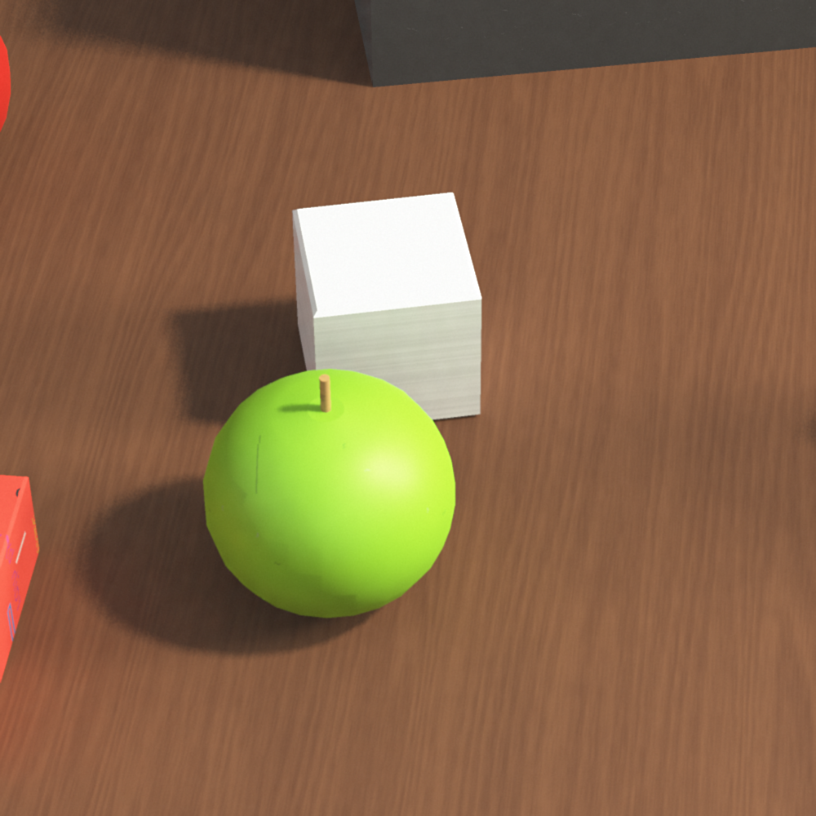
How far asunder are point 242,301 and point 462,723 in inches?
6.46

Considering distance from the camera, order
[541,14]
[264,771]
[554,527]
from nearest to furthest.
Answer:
[264,771]
[554,527]
[541,14]

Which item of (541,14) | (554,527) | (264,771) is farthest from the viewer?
(541,14)

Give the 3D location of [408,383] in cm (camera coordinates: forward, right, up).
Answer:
(70.4, 0.0, 0.6)

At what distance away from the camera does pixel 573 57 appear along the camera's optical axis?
82.5 centimetres

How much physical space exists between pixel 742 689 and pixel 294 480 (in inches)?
4.74

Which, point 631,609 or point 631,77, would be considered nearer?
point 631,609

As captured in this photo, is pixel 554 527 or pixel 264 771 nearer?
pixel 264 771

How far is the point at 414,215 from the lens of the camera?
2.328 feet

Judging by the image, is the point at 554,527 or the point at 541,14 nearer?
the point at 554,527

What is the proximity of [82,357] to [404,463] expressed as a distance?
0.14 metres

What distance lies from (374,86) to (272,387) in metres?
0.20

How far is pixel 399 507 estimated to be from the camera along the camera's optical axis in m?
0.63

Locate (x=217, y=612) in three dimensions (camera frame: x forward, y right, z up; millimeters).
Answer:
(667, -47, -51)

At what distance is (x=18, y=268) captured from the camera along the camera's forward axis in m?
0.76

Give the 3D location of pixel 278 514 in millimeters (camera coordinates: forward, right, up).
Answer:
(628, -30, -25)

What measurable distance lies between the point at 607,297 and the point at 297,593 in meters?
0.16

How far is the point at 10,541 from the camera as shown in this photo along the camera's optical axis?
0.65m

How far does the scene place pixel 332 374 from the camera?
0.65 metres

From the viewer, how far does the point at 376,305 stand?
68.4cm

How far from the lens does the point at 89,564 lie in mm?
679

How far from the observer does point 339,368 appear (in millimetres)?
696

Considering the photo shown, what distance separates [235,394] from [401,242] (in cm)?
6.4
